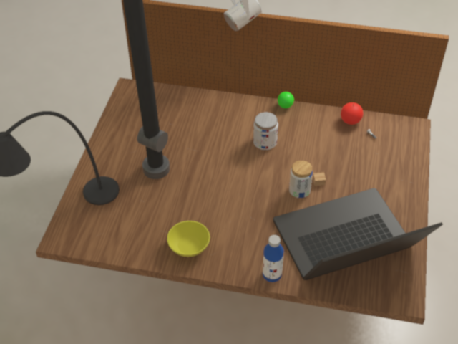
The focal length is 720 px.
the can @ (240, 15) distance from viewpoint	236 centimetres.
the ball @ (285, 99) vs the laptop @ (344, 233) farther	The ball.
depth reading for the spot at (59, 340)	257 centimetres.
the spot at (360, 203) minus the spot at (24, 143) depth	-106 centimetres.
